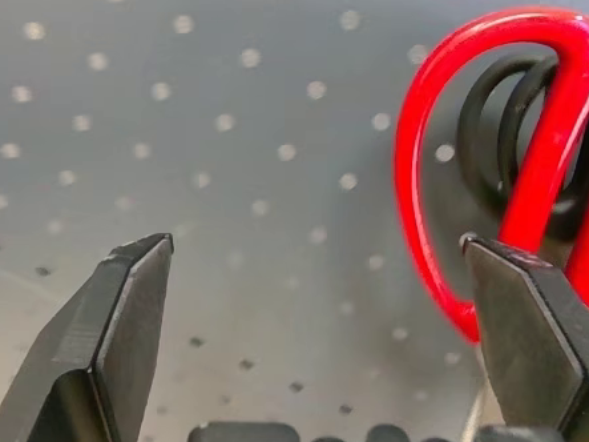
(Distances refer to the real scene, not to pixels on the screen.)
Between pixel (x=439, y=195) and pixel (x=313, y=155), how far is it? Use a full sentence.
A string stretched from pixel (x=313, y=155) to pixel (x=439, y=195) would measure 45mm.
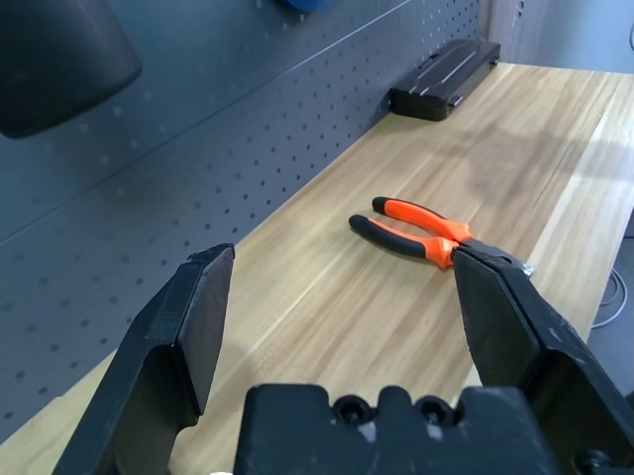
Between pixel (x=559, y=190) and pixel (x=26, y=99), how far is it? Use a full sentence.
A string stretched from pixel (x=26, y=99) to pixel (x=559, y=190) would measure 395mm.
